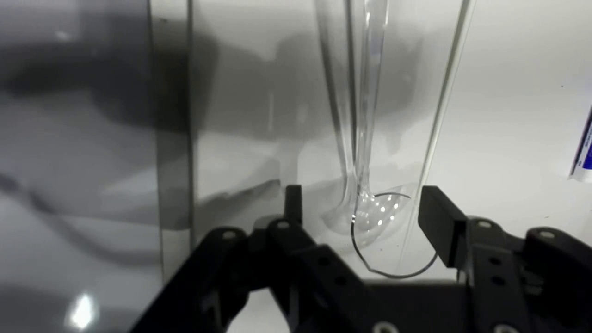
> From the camera, how far is the spot at pixel x=219, y=39, in metres? Tell me briefly.
I'd say 0.131 m.
> I need to know which of the spot at pixel x=330, y=287 and the spot at pixel x=37, y=119 is farther from the camera. Tell me briefly.
I'd go with the spot at pixel x=37, y=119.
> I'm wondering how far the spot at pixel x=446, y=212 is from the spot at pixel x=239, y=144. (in metres) Tell me briefly.
0.093 m
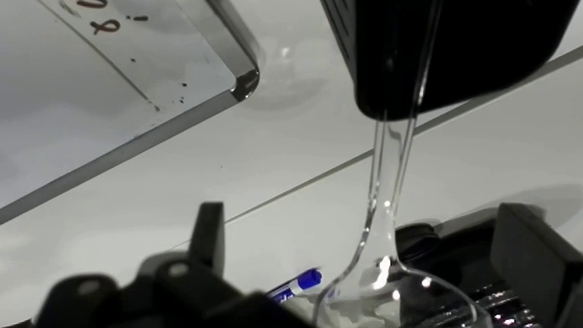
> From the camera, how far is the rack at x=484, y=12, in metres? Tell me briefly.
I'd say 0.163 m.
> I need to know which of the spot at pixel x=268, y=61 and the spot at pixel x=55, y=219 is farther from the camera. Tell me briefly.
I'd go with the spot at pixel x=55, y=219.
> I'm wondering how far the rack at x=484, y=12 is from the spot at pixel x=165, y=13. (in metres) Tell me briefly.
0.134 m
